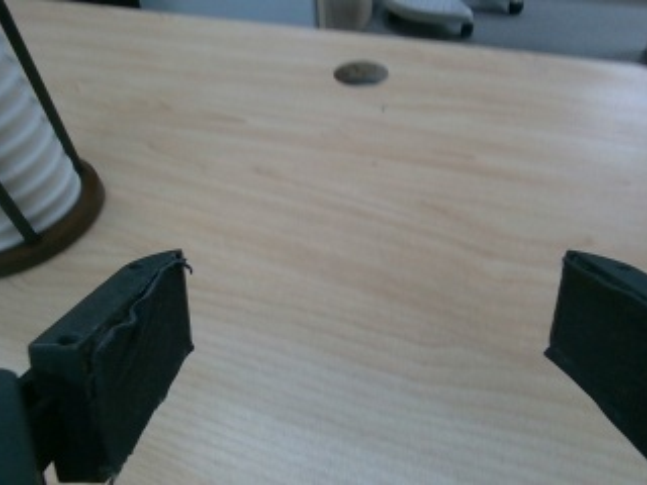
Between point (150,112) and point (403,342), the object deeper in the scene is point (150,112).
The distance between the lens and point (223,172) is 30.5 cm.
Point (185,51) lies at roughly 44.6 cm from the camera.
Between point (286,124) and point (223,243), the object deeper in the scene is point (286,124).
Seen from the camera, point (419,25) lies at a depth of 186.1 cm.
